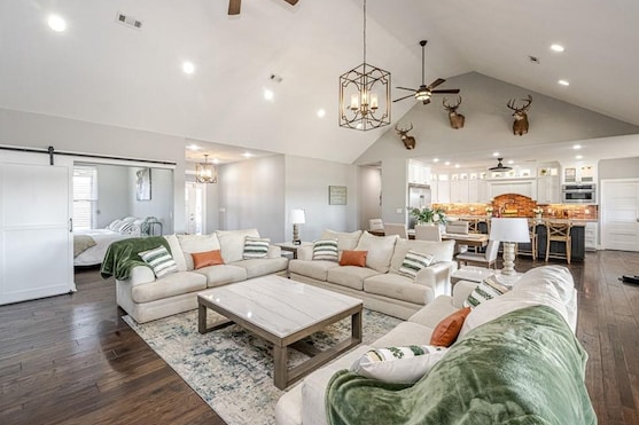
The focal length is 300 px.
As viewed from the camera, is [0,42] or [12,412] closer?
[12,412]

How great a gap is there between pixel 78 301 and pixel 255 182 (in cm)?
484

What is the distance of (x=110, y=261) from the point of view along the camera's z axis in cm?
388

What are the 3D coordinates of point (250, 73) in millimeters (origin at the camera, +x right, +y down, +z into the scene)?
(-1159, -2336, 4927)

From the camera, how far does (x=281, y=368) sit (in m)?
2.33

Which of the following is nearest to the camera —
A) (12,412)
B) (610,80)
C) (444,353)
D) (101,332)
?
(444,353)

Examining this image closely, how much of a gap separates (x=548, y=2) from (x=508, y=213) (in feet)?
27.1

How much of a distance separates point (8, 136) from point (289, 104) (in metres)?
4.33

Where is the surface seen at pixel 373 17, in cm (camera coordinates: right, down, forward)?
(84, -307, 463)

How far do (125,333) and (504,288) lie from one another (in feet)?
11.8

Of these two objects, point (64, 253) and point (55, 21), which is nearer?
point (55, 21)

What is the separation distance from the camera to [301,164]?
7.77 meters

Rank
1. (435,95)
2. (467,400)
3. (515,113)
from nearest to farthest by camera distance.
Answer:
(467,400)
(515,113)
(435,95)

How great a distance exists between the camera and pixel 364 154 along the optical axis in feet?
29.6

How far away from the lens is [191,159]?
864cm

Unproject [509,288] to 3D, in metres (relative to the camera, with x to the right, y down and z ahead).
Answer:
(1.40, 0.55, 2.29)

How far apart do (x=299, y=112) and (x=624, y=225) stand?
9.32 metres

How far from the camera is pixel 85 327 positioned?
11.1 ft

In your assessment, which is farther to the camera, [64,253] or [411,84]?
[411,84]

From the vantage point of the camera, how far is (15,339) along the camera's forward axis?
3.08 meters

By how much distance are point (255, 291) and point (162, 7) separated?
11.8 ft

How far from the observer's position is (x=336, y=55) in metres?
5.35

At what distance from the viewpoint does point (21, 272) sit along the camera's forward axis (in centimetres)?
415
